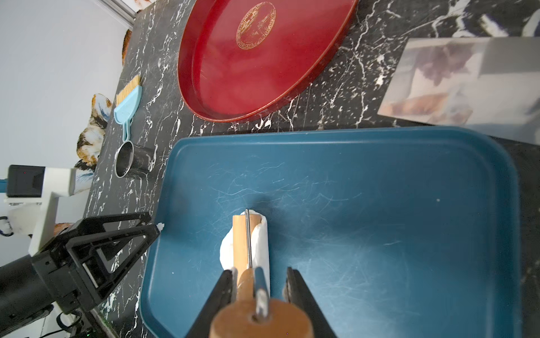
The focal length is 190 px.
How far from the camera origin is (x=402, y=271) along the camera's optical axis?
145 millimetres

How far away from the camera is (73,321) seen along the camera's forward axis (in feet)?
1.317

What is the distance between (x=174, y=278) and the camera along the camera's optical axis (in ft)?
0.897

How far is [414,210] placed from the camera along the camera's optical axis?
0.149 metres

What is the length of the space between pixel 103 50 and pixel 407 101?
2.681 feet

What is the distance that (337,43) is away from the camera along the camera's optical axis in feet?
0.659

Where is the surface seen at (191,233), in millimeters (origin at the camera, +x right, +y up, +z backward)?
(-101, -84, -272)

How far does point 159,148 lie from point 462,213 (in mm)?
419

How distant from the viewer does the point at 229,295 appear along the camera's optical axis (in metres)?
0.071

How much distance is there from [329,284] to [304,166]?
10.5 cm

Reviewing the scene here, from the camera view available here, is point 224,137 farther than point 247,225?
Yes

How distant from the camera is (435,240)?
139 millimetres

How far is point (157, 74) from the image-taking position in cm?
43.3

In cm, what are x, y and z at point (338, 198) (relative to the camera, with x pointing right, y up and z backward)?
(7.3, -2.4, -17.9)

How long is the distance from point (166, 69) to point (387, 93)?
429 mm

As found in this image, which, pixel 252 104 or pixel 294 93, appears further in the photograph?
pixel 252 104

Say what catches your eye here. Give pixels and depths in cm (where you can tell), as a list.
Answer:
- metal ring [125, 159]
- barrel [240, 242]: 16.9 cm

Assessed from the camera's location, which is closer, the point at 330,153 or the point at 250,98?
the point at 330,153
